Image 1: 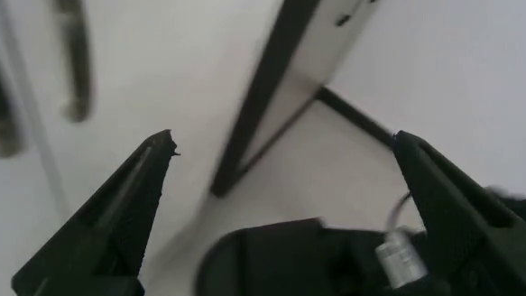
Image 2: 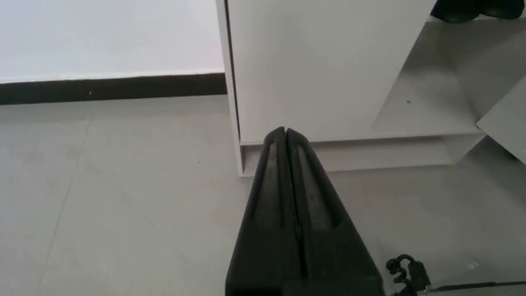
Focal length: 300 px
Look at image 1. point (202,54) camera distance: 33 cm
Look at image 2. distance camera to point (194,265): 61 cm
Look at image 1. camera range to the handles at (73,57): 20 cm
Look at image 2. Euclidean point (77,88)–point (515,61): 101 cm
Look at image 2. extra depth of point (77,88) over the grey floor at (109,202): 11 cm
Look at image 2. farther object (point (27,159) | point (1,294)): point (27,159)
